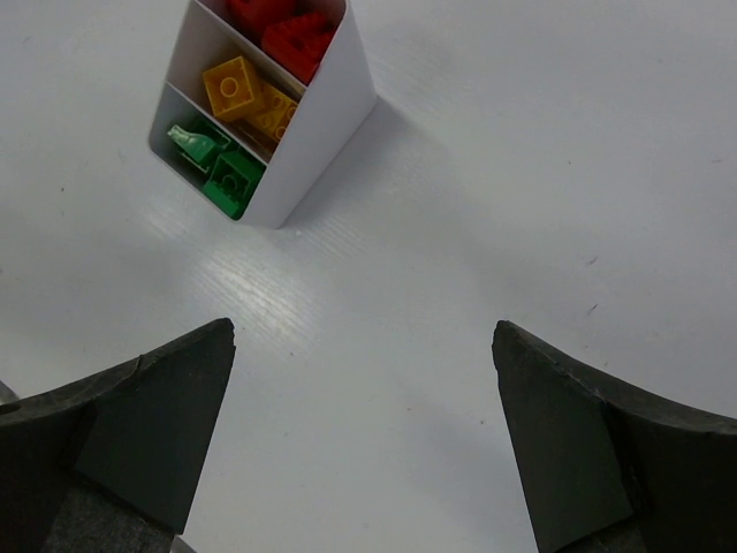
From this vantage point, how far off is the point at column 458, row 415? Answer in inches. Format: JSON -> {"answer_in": 14.2}
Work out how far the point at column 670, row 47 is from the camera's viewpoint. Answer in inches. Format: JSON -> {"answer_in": 13.2}
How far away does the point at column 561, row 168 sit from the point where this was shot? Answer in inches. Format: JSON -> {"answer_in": 13.6}
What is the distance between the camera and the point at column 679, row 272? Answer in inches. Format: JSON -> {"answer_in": 13.2}
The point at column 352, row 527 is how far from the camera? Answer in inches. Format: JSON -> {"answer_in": 14.7}
